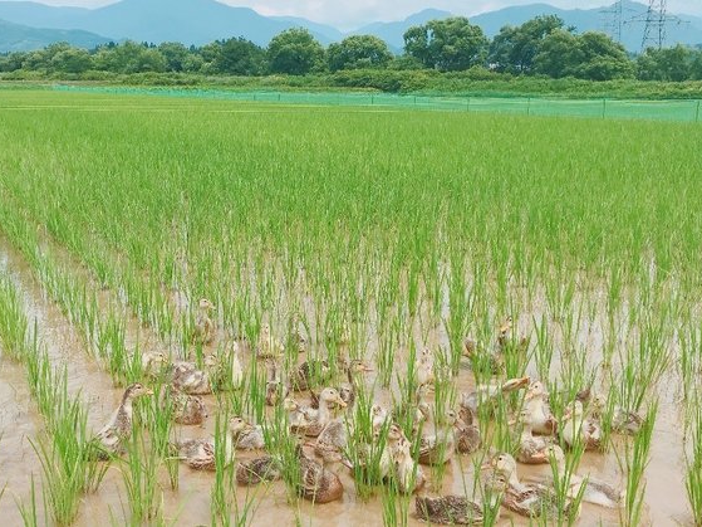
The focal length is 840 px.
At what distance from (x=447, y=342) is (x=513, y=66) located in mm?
64211

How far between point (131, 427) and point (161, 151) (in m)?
8.92

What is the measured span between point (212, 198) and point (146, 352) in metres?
3.87

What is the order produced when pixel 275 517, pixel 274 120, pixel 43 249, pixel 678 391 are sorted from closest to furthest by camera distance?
pixel 275 517
pixel 678 391
pixel 43 249
pixel 274 120

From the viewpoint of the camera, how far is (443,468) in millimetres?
2724

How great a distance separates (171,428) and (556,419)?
139 centimetres

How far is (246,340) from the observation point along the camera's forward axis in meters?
4.13

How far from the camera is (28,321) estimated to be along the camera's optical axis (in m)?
4.34

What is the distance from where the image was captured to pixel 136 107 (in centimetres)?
2614

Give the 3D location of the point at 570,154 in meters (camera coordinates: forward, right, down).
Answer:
(11.48, 2.98, -1.48)

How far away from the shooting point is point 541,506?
242 centimetres

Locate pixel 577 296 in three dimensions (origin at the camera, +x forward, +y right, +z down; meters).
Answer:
(4.97, 1.33, 0.19)

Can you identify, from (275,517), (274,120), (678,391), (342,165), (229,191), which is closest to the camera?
(275,517)

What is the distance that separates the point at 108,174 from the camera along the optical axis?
8950 millimetres

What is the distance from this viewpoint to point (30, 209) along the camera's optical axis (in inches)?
285

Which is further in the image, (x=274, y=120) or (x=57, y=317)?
(x=274, y=120)

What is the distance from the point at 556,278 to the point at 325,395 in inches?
98.4

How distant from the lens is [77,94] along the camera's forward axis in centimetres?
4023

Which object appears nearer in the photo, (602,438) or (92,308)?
(602,438)

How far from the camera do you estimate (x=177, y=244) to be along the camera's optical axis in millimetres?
6001

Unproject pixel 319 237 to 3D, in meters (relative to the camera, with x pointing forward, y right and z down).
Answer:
(5.78, -0.22, -0.18)

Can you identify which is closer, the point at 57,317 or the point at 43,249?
the point at 57,317

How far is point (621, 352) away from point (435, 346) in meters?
0.85
